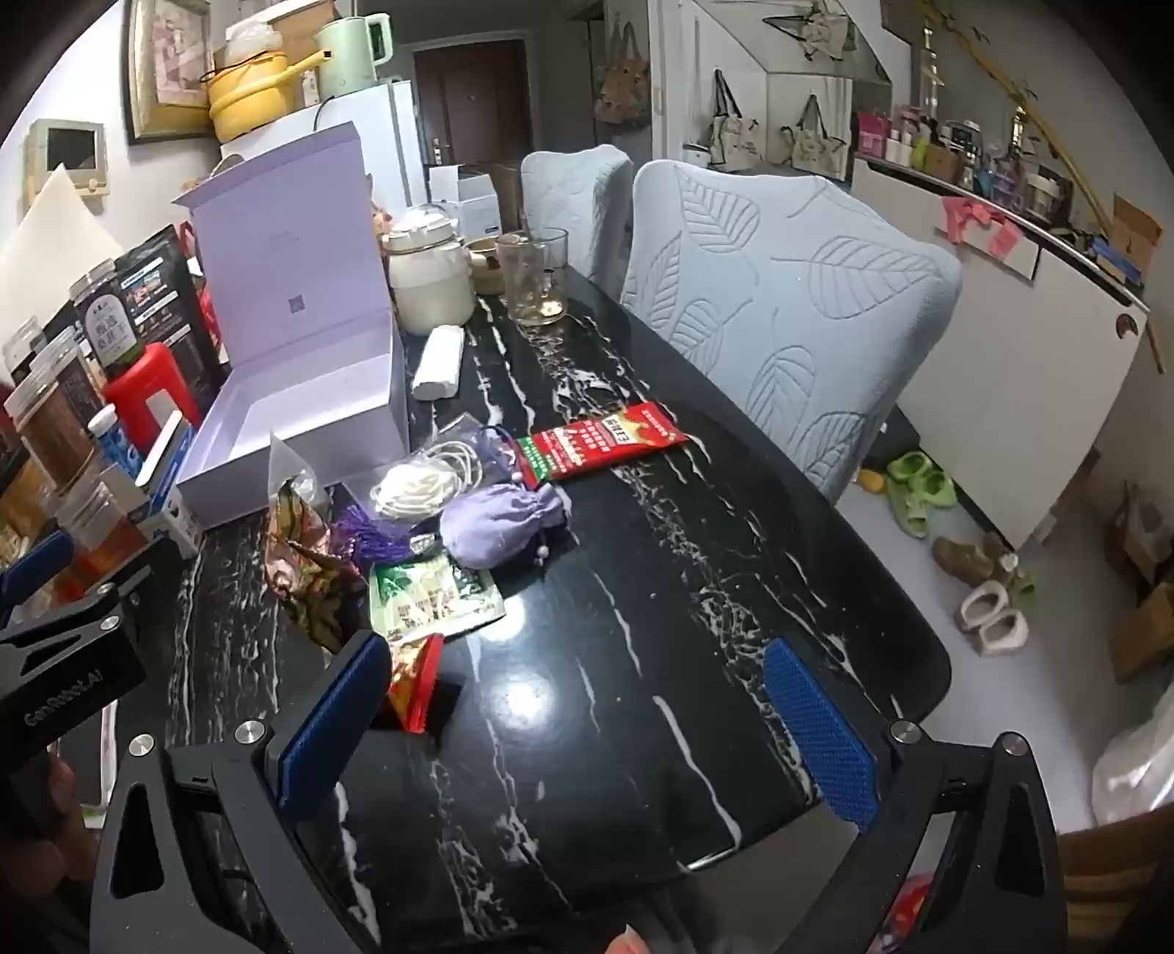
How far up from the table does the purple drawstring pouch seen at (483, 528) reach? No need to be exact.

~0.04 meters.

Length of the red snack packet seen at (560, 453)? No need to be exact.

~0.13 meters.

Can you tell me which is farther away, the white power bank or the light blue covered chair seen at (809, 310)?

The white power bank.

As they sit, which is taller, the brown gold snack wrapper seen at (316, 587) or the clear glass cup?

The clear glass cup.

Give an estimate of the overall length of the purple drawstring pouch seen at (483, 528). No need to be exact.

~0.08 meters.

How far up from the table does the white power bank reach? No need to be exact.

~0.02 meters.

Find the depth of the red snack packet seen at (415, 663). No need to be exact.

~0.22 meters.

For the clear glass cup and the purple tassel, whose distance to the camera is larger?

The clear glass cup.

